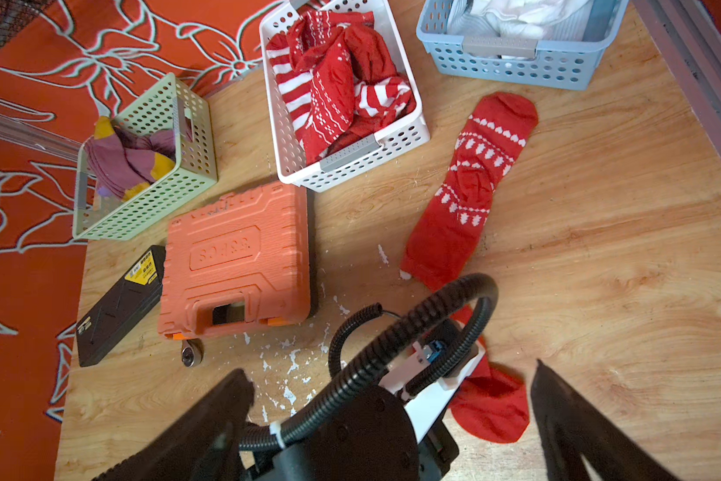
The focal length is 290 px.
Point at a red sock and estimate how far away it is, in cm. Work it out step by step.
Position in the image: (443, 240)
Edge pixels: (422, 281), (515, 94)
Span in pixels = sqrt((515 - 422)^2 + (281 - 94)^2) = 209 px
Real span ≈ 25.6 cm
Depth = focal length * real span / span in pixels = 290 * 25.6 / 209 = 35.5 cm
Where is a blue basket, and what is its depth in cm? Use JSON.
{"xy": [559, 64], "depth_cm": 32.6}
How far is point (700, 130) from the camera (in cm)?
30.7
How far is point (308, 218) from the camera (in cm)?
46.6
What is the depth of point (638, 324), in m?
0.289
